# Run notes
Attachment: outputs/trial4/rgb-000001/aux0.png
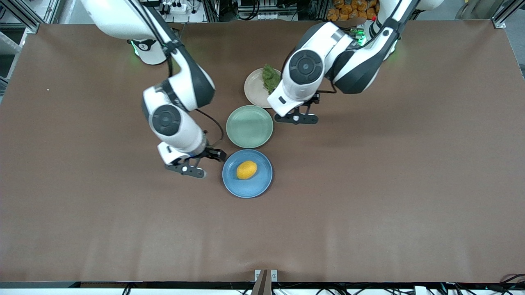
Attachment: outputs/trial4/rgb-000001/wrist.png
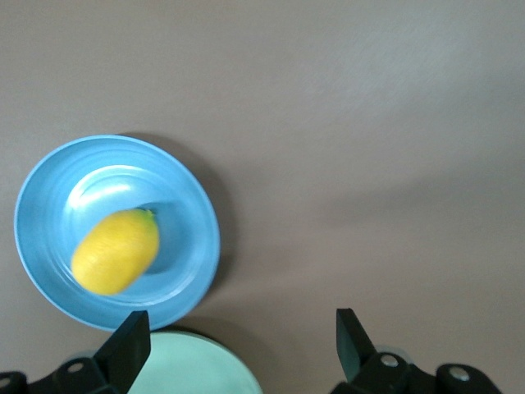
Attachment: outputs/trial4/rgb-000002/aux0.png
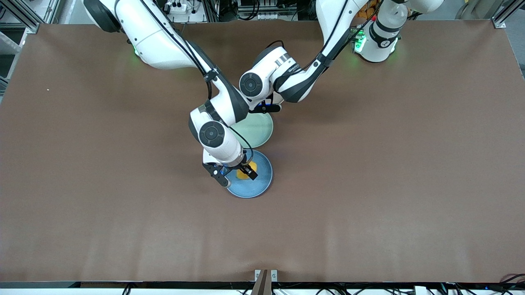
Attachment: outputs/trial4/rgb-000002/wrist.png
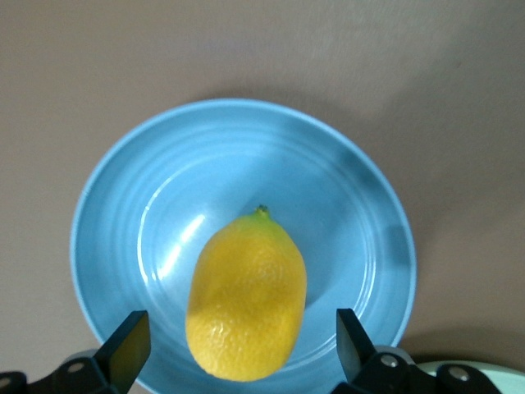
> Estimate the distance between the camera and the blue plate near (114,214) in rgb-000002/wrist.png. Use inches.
7.4
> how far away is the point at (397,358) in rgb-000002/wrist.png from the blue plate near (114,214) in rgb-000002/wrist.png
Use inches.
6.4
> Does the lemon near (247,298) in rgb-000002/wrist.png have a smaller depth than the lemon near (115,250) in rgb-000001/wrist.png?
yes
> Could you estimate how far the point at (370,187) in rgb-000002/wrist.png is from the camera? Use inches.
6.4
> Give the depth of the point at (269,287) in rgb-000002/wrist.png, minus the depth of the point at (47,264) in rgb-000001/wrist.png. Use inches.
-6.7
